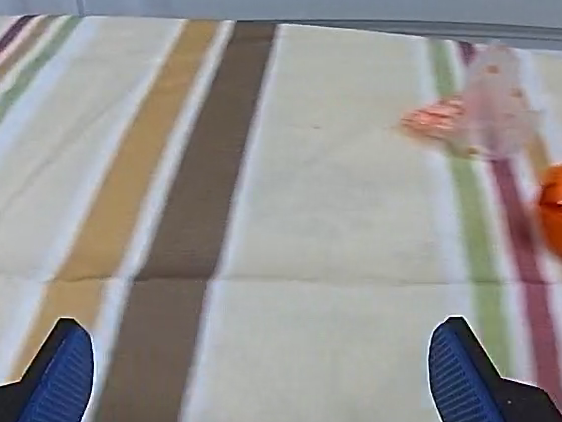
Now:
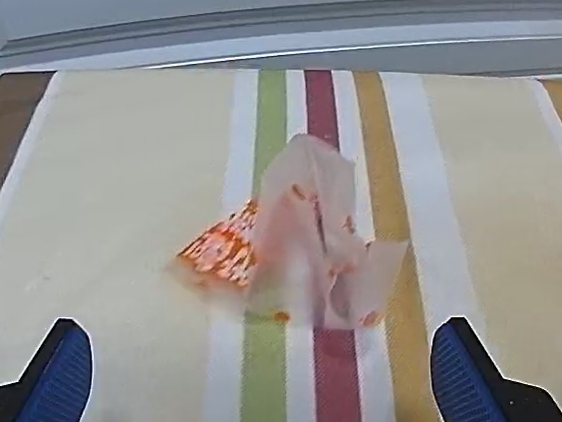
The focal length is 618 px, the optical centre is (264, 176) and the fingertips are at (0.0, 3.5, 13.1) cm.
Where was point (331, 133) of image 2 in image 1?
[483, 83]
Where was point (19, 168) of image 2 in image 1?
[271, 77]
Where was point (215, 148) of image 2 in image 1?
[410, 80]
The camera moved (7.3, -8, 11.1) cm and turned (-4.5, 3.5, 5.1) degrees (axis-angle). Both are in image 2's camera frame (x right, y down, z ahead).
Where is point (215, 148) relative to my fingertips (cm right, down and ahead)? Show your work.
Match in image 1: (410, 80)
Lens distortion: small
Corrected for the turn = (410, 80) rotated by (4.5, -3.5, -5.1) degrees = (361, 20)
Shift in x = 361 - 215 = 146 px
Pixels from centre = 361 - 264 = 97 px
Depth = (focal length * move right - pixels from centre * move ahead) / shift = (618 * 7.3 - 97 * 11.1) / 146 = (4511.4 - 1076.7) / 146 = 3434.7 / 146 = 23.5 cm
Right of the camera = (x - centre x) * depth / focal length = (215 - 264) * 23.5 / 618 = -1.9 cm
Down from the camera = (y - centre y) * depth / focal length = (148 - 176) * 23.5 / 618 = -1.1 cm
Offset = (right, down, depth) - fingertips = (-1.9, -1.1, 23.5) - (0.0, 3.5, 13.1) = (-1.9, -4.6, 10.4) cm
Between the fingers? no
